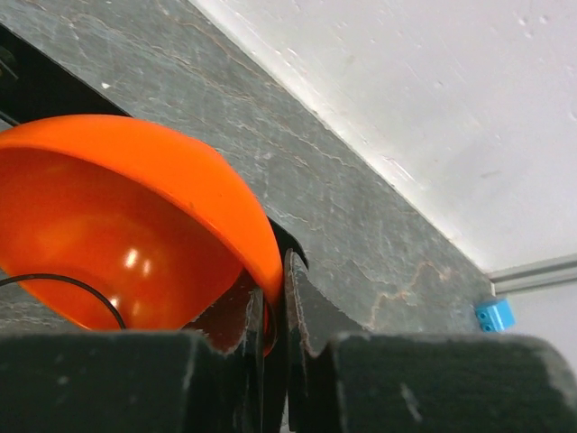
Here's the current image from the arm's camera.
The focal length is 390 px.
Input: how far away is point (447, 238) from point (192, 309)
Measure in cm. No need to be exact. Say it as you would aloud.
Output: Forty-four centimetres
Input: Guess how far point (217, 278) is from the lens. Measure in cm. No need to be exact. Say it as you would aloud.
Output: Sixteen centimetres
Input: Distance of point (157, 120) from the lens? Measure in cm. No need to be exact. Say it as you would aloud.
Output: Twenty-five centimetres
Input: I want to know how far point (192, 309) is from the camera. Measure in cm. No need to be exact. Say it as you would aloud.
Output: Seventeen centimetres
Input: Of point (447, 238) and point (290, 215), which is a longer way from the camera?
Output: Point (447, 238)
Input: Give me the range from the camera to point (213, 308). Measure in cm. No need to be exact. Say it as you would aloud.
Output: Nine centimetres
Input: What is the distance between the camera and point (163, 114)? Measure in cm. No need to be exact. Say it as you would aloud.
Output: Twenty-five centimetres
